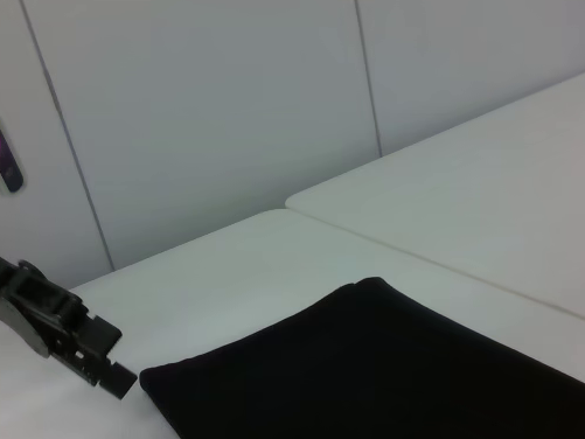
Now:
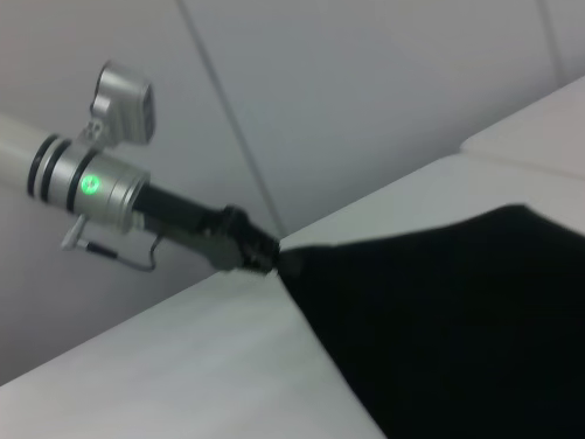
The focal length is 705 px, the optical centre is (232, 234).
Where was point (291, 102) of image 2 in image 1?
[133, 143]
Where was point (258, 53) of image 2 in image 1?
[103, 92]
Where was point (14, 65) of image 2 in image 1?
out of view
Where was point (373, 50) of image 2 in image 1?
[214, 104]
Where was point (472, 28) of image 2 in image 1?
[304, 96]
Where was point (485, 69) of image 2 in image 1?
[313, 134]
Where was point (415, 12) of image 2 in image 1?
[254, 74]
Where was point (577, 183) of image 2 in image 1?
[377, 245]
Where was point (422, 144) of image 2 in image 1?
[254, 196]
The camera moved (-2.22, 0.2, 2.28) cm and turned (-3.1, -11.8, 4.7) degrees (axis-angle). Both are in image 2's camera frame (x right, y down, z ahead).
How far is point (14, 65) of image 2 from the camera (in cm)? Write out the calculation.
Same point in image 1: out of view, so can't triangulate
Depth by eye ~ 73.3 cm
